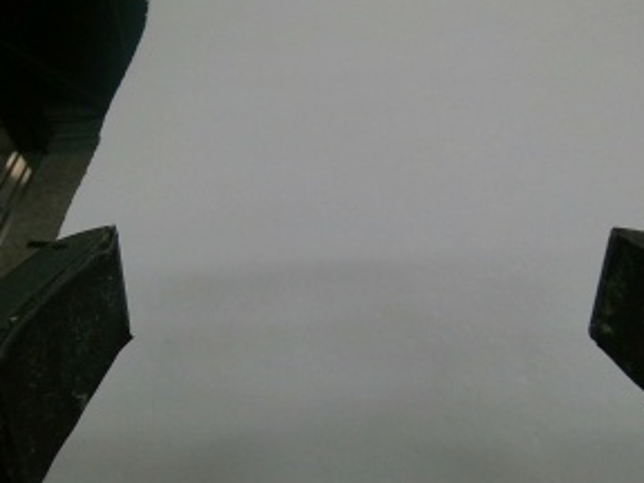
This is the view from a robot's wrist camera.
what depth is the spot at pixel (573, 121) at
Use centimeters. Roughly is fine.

22

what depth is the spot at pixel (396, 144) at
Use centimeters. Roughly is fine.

21

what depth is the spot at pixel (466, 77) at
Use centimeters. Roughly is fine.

24

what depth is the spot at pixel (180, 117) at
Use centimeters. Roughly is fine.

22

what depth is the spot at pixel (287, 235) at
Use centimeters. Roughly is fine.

17

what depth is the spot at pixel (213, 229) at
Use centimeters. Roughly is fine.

18

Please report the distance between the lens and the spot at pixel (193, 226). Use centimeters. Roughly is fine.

18

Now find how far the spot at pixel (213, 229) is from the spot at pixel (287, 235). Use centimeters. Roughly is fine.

3

